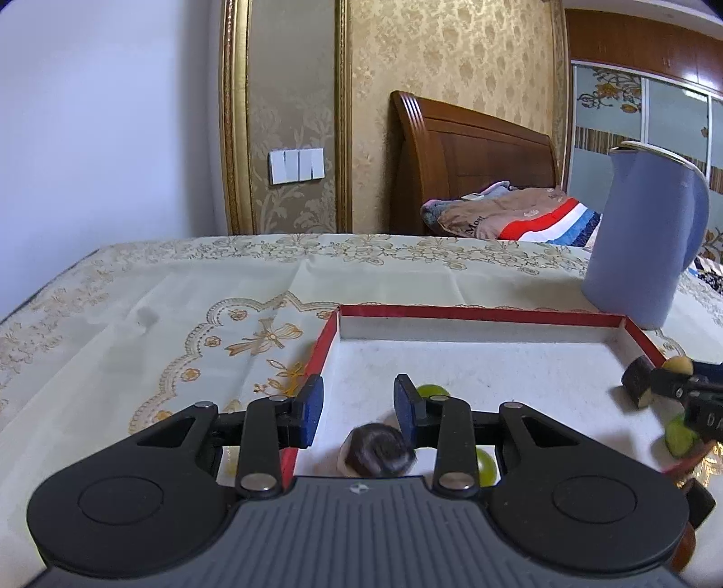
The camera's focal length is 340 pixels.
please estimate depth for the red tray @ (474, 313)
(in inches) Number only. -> 11.8
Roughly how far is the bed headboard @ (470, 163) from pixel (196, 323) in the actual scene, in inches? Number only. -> 53.1
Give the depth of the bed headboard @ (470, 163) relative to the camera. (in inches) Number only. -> 52.5
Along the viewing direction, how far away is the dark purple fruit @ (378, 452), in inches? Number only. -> 6.0
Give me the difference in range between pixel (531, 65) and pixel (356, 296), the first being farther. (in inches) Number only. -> 52.0
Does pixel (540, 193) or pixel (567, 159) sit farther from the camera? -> pixel (567, 159)
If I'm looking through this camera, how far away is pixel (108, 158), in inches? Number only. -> 23.3
